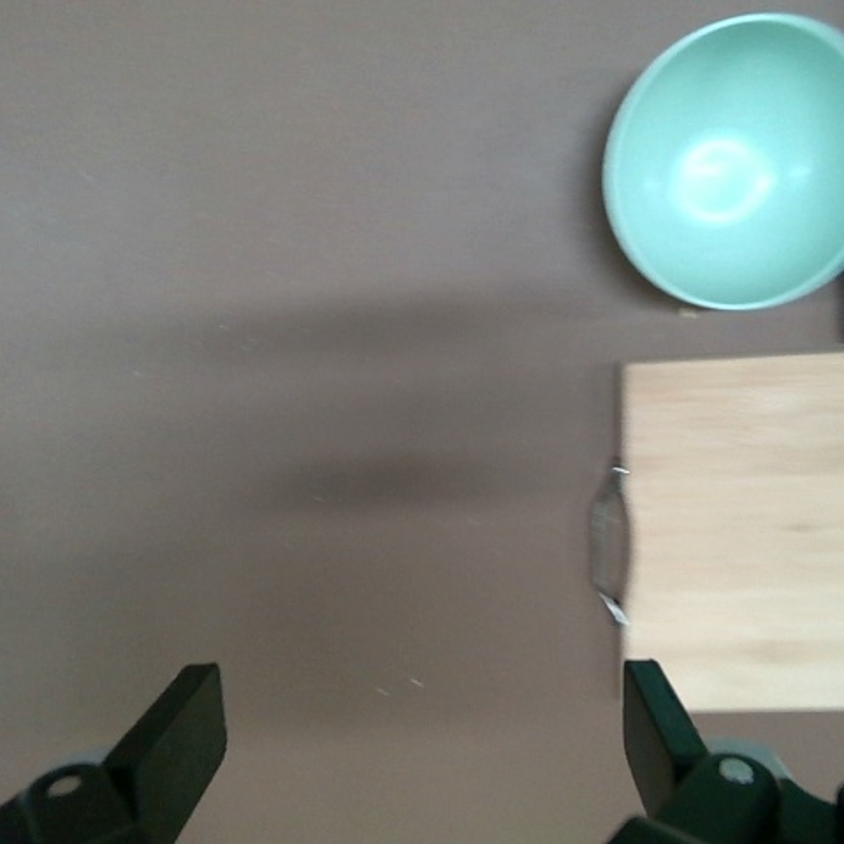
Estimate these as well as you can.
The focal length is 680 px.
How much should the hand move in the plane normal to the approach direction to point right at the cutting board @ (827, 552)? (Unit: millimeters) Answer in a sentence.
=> The alignment correction needed for the cutting board @ (827, 552) in gripper coordinates is 233 millimeters right and 48 millimeters down.
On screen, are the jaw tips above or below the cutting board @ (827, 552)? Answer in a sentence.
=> The jaw tips appear below the cutting board @ (827, 552) in the photo.
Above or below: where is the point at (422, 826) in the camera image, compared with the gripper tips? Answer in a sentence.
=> In the camera image, the point at (422, 826) is below the gripper tips.
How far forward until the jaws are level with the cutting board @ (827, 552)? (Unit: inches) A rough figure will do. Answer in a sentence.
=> Depth-wise, along the approach, the cutting board @ (827, 552) lies in front of the fingers by 10 inches.
